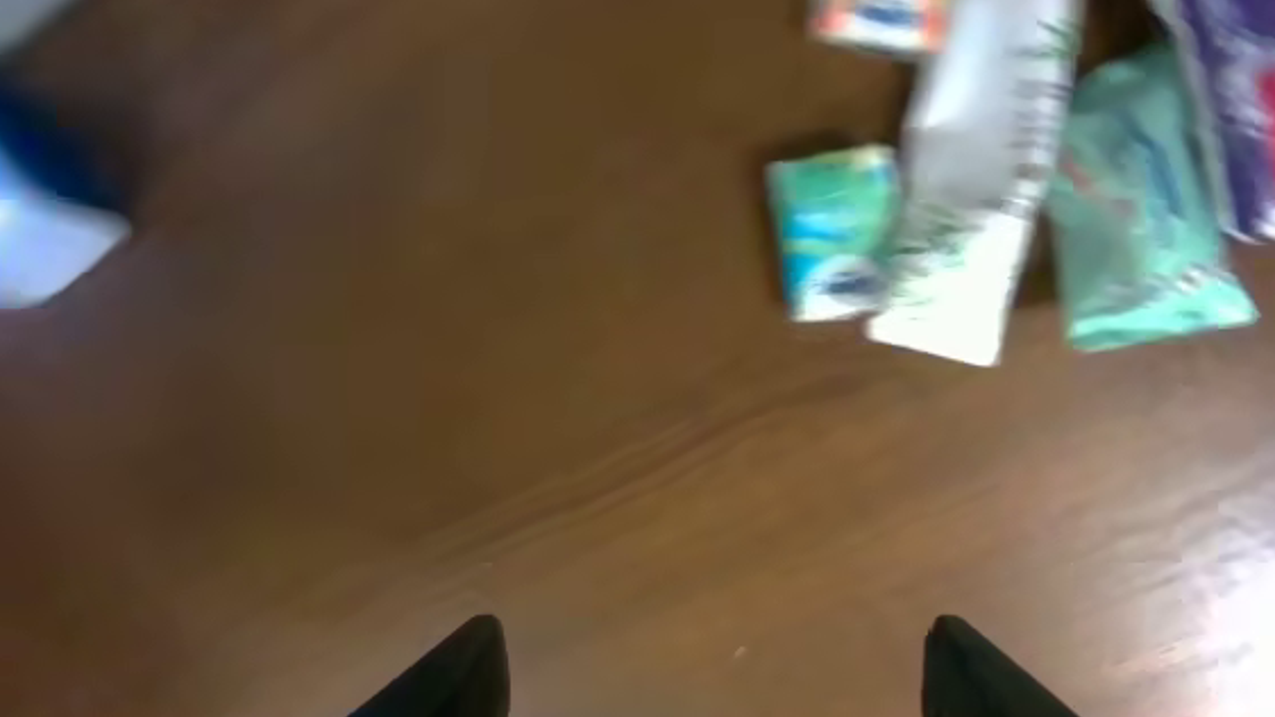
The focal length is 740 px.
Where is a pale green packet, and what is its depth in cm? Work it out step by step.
Position in the image: (1151, 289)
Opposite edges: (1086, 83), (1166, 335)
Span in the image = √((1166 − 1086)² + (335 − 83)²) = 264 px
Real span ≈ 11.8 cm
Distance = focal length × real span ÷ span in the image = 740 × 11.8 ÷ 264 = 33.1 cm
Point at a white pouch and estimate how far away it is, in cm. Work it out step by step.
Position in the image: (990, 105)
Opposite edges: (906, 149), (1048, 177)
Span in the image = √((1048 − 906)² + (177 − 149)²) = 145 px
Real span ≈ 6.5 cm
Distance = focal length × real span ÷ span in the image = 740 × 6.5 ÷ 145 = 33.2 cm
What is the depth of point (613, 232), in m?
0.39
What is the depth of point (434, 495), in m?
0.43
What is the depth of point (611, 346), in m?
0.40
